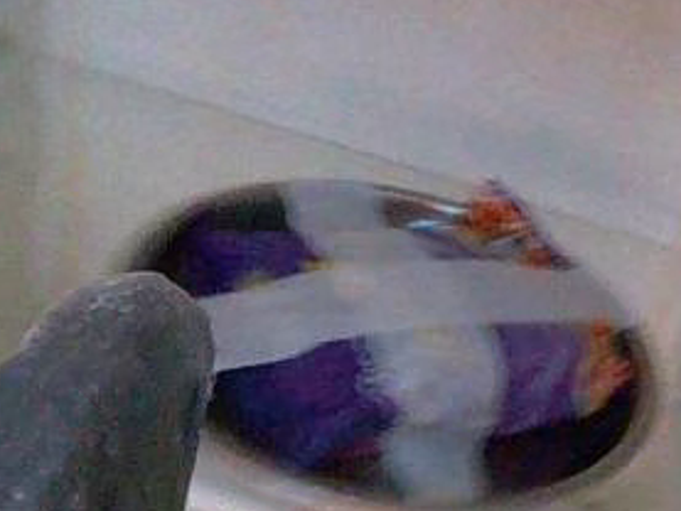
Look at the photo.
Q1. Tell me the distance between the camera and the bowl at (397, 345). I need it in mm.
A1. 273

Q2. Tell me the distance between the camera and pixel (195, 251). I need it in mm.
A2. 308

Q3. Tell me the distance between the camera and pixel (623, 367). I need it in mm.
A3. 285

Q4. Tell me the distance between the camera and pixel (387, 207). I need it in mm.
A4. 327

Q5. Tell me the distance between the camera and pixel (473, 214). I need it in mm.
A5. 333

